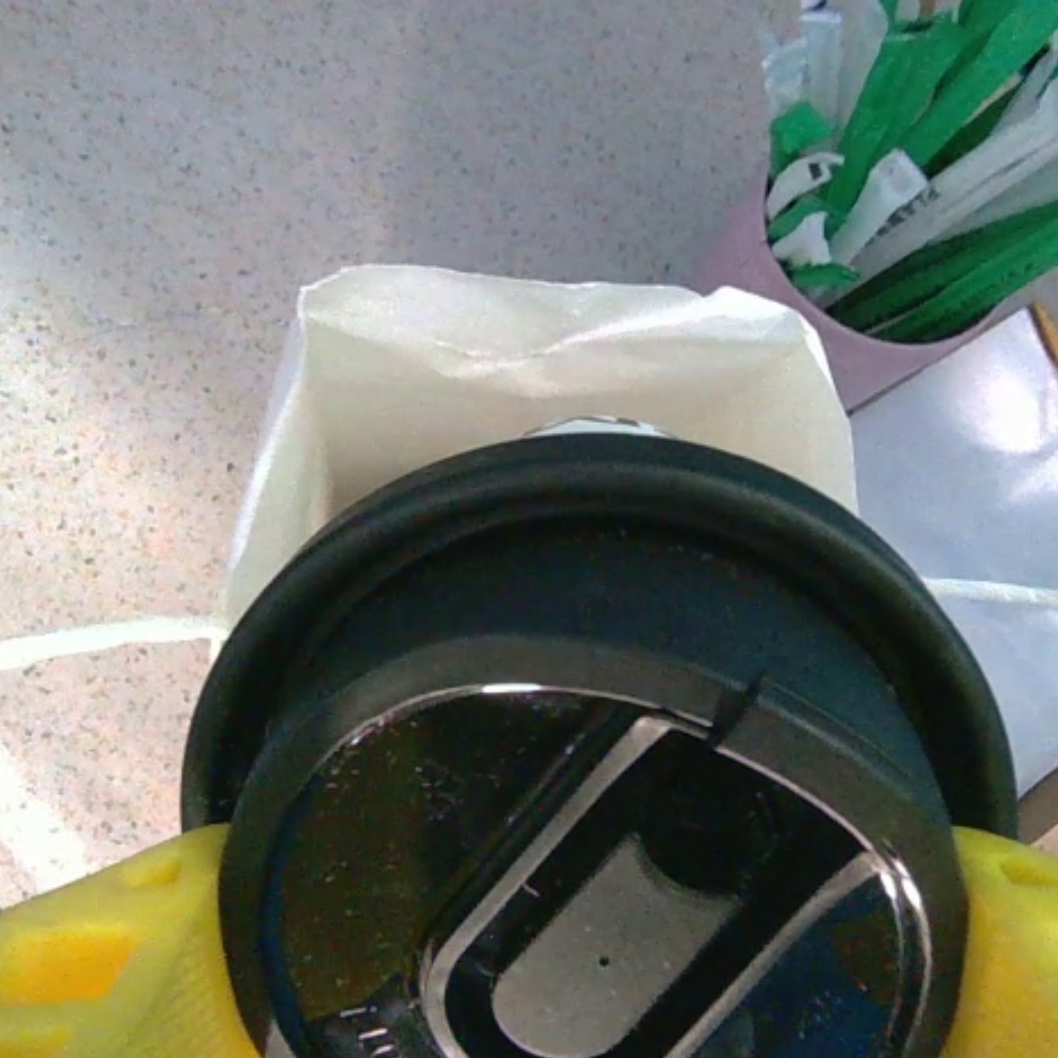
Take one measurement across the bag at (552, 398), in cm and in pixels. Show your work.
Real size: about 11.9 cm
Edge pixels: (260, 451), (824, 350)
Size in pixels = sqrt((824 - 260)^2 + (451 - 350)^2) = 573 px
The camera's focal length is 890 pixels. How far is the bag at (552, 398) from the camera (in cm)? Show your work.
Depth = focal length * real size / size in pixels = 890 * 11.9 / 573 = 18.5 cm
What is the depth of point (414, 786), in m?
0.08
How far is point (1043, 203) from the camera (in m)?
0.30
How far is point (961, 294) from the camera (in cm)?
32.2
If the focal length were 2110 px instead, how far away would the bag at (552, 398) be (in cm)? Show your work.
Depth = focal length * real size / size in pixels = 2110 * 11.9 / 573 = 43.8 cm
